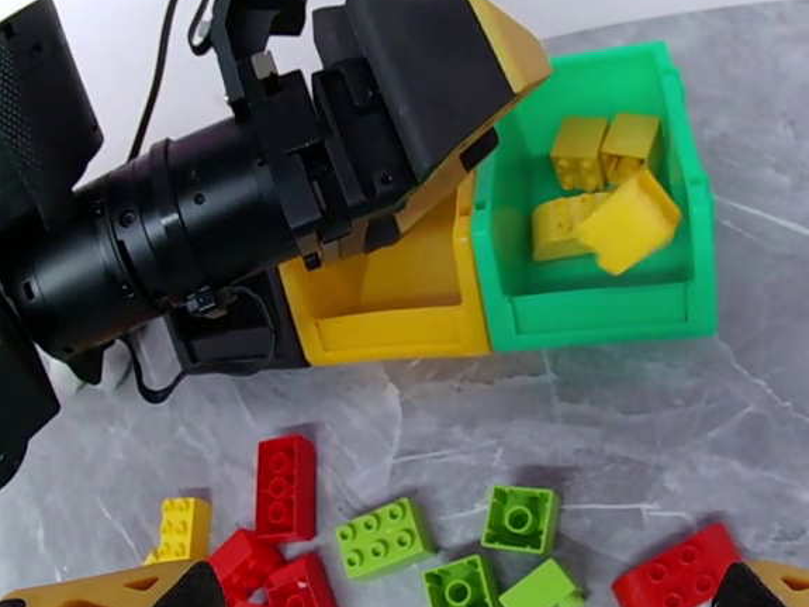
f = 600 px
<question>Where the small yellow lego at (576, 149) is the reference, is the yellow plastic bin at (376, 318) right or left of it in the photo?</question>
<answer>Left</answer>
<question>If the gripper wants to line up with the green bin at (548, 303), which way should it move laterally?</question>
<answer>Right</answer>
<question>If someone slid the small yellow lego at (576, 149) over to the green bin at (548, 303), would it travel up or down in the frame?</question>
<answer>Down</answer>
